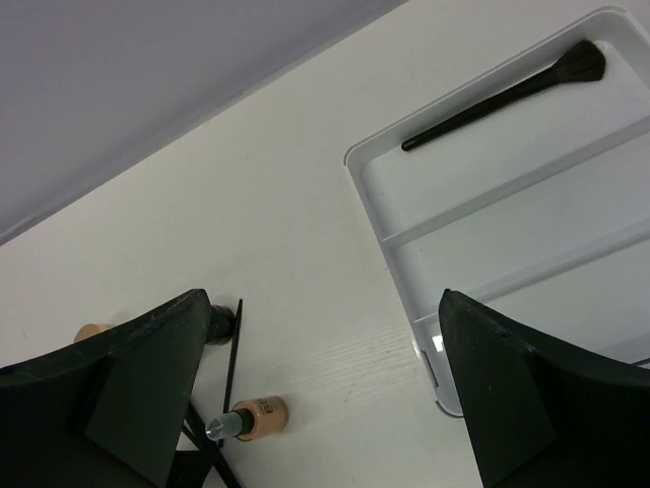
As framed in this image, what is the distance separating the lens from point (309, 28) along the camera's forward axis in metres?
0.510

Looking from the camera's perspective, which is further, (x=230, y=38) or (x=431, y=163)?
(x=230, y=38)

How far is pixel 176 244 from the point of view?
53.4 centimetres

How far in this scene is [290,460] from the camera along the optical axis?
0.394 metres

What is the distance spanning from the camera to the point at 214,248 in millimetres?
503

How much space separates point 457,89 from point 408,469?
1.134 feet

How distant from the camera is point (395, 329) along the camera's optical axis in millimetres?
381

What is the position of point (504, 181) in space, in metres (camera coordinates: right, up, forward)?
(0.168, 0.056, 0.366)

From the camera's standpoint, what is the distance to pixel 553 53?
1.175ft

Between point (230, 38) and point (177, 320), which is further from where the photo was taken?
point (230, 38)

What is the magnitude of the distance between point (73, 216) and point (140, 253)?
188 millimetres

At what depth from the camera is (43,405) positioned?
6.4cm

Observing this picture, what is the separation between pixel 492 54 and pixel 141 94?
44.0cm

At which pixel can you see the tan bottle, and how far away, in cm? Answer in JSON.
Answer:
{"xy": [254, 417], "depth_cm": 36.5}

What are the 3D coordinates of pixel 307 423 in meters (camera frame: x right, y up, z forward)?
(-0.014, -0.180, 0.397)

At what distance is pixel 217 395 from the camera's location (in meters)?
0.449

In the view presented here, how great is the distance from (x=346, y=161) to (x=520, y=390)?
0.340 m

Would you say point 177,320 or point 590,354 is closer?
point 590,354
